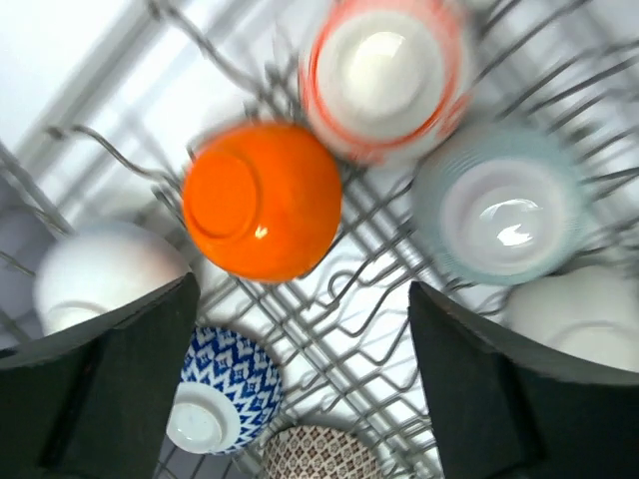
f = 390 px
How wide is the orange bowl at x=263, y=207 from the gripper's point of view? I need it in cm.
Something like 10.1 centimeters.

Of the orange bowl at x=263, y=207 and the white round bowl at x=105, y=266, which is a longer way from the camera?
That would be the white round bowl.

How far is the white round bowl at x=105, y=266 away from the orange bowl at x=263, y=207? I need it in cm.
Roughly 12.8 centimeters.

